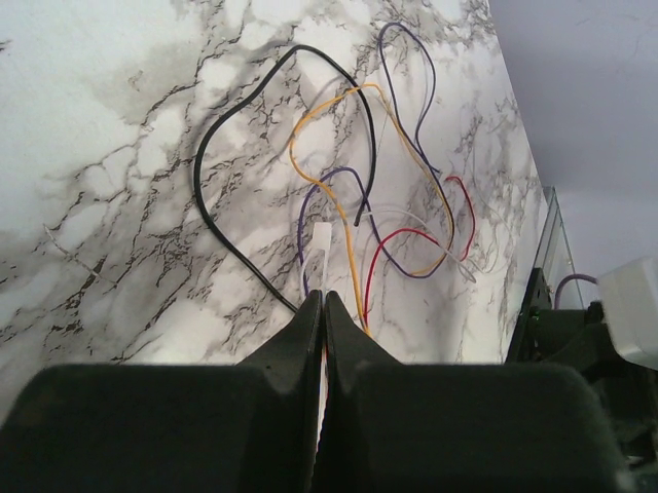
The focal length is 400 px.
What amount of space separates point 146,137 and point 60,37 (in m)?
0.041

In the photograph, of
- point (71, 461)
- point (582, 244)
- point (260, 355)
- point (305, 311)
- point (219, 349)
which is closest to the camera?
point (71, 461)

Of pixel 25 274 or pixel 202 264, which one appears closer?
pixel 25 274

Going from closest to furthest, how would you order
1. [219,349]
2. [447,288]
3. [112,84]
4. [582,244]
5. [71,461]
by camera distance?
[71,461], [112,84], [219,349], [447,288], [582,244]

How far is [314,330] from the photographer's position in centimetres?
10.3

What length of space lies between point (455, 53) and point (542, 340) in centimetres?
33.0

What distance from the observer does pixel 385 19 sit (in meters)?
0.311

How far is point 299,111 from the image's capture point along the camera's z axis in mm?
227

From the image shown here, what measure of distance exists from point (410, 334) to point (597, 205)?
22.11 inches

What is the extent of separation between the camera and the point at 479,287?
390mm

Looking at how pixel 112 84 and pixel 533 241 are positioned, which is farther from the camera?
pixel 533 241

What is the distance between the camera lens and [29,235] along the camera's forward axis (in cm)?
12.6

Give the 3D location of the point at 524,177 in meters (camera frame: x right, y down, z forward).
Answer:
(0.270, -0.098, 0.552)

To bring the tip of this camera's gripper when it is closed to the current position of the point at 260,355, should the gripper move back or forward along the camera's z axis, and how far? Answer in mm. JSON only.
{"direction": "back", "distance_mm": 64}

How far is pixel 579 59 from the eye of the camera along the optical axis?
566mm

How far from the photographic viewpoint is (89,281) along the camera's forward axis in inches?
5.43

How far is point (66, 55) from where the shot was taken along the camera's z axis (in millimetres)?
140

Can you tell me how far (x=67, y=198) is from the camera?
0.444 feet

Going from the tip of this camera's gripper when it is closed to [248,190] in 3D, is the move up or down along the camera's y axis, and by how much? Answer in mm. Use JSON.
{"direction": "up", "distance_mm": 45}

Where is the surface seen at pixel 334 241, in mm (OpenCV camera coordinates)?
(3, -4, 237)

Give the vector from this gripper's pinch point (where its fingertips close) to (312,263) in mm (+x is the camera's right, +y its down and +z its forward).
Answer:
(-3, -9, 71)

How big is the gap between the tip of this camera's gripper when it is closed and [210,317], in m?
0.050

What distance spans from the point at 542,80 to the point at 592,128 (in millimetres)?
107

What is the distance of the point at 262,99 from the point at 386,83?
0.130 m

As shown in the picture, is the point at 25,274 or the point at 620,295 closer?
the point at 25,274

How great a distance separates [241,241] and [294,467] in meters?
0.136

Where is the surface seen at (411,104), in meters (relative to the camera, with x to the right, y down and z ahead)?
(0.068, -0.118, 0.329)
